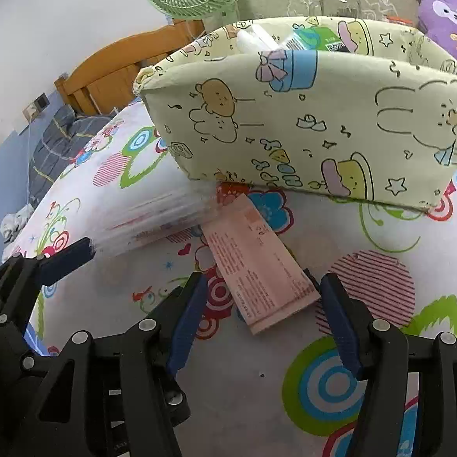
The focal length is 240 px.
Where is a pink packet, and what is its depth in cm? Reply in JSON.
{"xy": [268, 287], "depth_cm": 12.0}
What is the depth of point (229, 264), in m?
0.135
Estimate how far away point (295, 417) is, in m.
0.087
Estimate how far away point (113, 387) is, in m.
0.060
